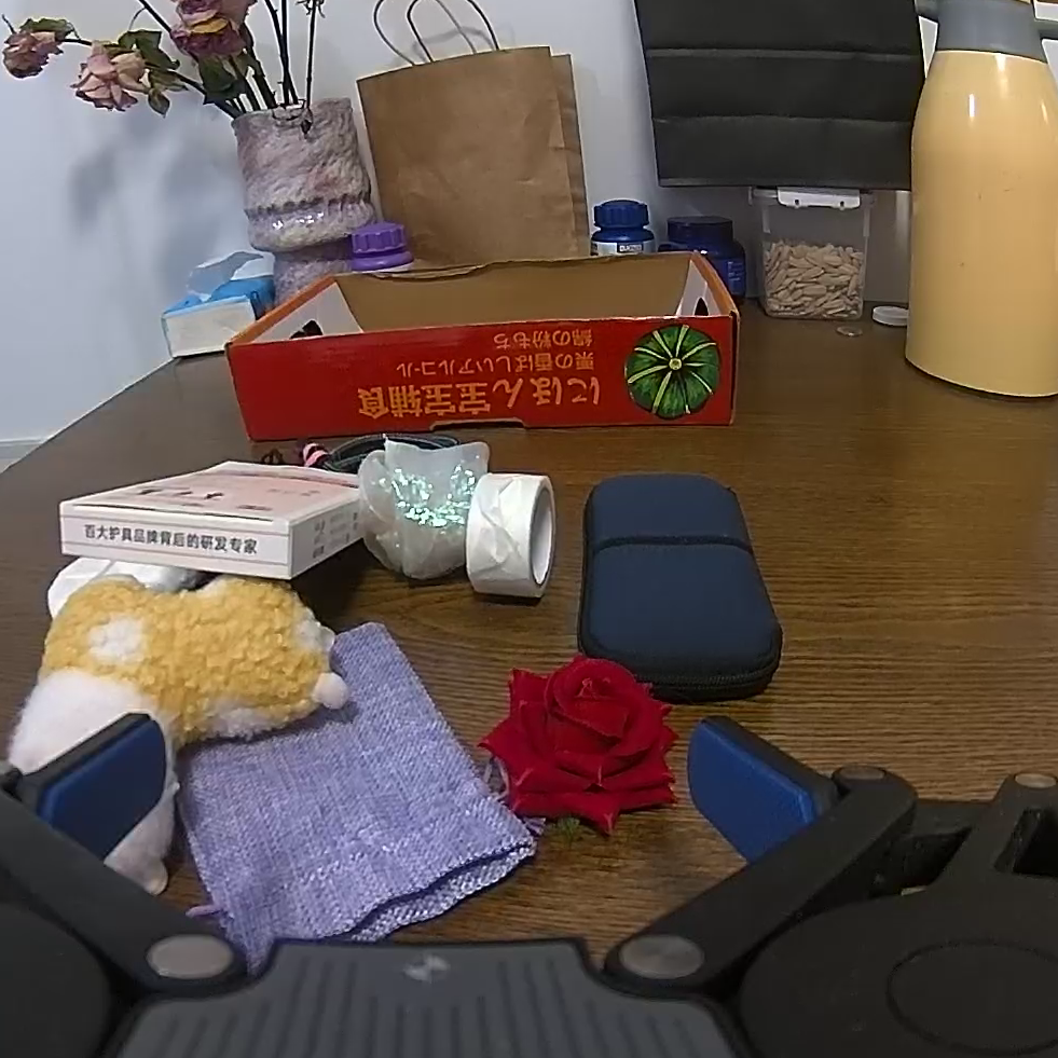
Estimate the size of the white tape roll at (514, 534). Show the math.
Actual size ≈ 5.0 cm
Opposite edges: (508, 597), (513, 474)
Size in the image = √((513 − 508)² + (597 − 474)²) = 123 px
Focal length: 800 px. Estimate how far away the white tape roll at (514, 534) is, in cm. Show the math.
Depth = focal length × actual size ÷ size in the image = 800 × 5.0 ÷ 123 = 32.5 cm
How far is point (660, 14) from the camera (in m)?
0.58
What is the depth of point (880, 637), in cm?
28.2
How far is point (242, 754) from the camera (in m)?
0.27
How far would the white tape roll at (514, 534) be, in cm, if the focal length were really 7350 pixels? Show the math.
Depth = focal length × actual size ÷ size in the image = 7350 × 5.0 ÷ 123 = 298.8 cm
